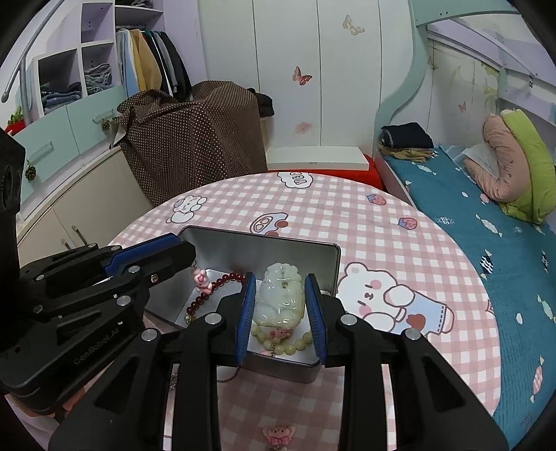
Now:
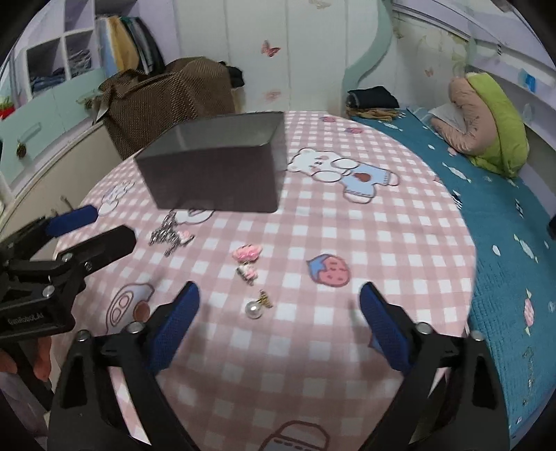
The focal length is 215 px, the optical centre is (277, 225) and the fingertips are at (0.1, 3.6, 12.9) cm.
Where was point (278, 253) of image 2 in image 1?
[311, 435]
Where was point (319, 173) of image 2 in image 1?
[370, 317]
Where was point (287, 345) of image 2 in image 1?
out of view
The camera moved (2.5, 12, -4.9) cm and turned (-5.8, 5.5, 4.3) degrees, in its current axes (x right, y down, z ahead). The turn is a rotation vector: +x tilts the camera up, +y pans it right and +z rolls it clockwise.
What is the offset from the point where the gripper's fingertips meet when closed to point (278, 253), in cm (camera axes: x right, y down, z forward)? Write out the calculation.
Match in image 1: (311, 435)
Lens distortion: too large to triangulate
Depth by eye ≈ 16.4 cm
Right of the camera = (x − centre x) × depth / focal length = (278 − 277) × 16.4 / 215 = 0.1 cm
Down from the camera = (y − centre y) × depth / focal length = (253 − 225) × 16.4 / 215 = 2.1 cm
Offset = (right, down, depth) − fingertips = (0.1, 2.1, 16.4) − (0.1, 3.6, 12.9) = (0.0, -1.5, 3.5) cm
Would the fingertips close on that exact spot? no
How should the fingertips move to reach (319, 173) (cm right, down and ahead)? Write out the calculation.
Match in image 1: (370, 317)
Lens distortion: too large to triangulate
Depth by eye ≈ 23.6 cm
Right of the camera ≈ 4.8 cm
Down from the camera ≈ -5.9 cm
Offset = (right, down, depth) − fingertips = (4.8, -5.9, 23.6) − (0.1, 3.6, 12.9) = (4.7, -9.5, 10.7) cm
Would the fingertips close on that exact spot? no
